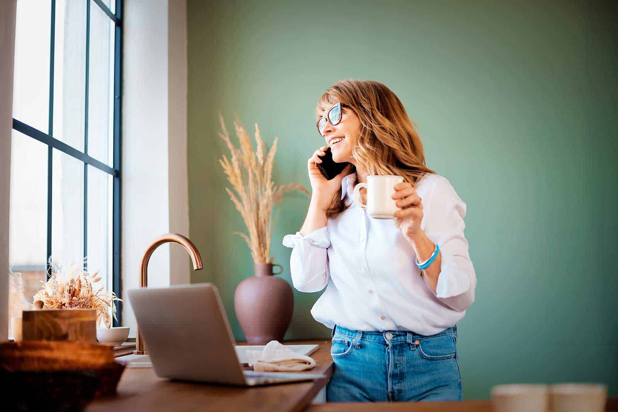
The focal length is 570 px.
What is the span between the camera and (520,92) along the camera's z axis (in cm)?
307

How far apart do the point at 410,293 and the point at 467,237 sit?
1494 millimetres

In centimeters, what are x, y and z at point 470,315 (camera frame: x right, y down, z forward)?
(85, 58, 297)

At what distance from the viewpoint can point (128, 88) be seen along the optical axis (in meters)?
3.04

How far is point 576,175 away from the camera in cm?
299

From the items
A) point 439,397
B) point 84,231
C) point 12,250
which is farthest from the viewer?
point 84,231

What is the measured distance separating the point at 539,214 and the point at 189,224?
1.90m

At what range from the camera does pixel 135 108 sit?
3031 millimetres

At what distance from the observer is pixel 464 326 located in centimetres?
297

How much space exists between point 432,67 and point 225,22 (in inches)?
47.3

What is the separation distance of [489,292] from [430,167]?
2.41ft

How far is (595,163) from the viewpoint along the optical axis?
3.00 meters

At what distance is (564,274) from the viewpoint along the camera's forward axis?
2.95 metres

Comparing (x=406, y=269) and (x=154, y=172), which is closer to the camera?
(x=406, y=269)

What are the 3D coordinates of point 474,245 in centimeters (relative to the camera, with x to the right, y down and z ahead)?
(88, 21, 301)

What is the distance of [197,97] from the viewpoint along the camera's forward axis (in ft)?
10.6

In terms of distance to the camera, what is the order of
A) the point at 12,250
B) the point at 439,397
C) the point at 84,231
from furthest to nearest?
the point at 84,231 → the point at 12,250 → the point at 439,397

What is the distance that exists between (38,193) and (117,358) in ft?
2.96

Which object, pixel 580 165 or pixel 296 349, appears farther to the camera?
pixel 580 165

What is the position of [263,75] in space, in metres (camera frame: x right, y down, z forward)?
(-0.26, -0.74, 3.22)

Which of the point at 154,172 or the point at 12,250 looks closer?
the point at 12,250

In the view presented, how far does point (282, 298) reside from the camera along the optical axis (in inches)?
107

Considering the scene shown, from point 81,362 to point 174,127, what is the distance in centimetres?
227
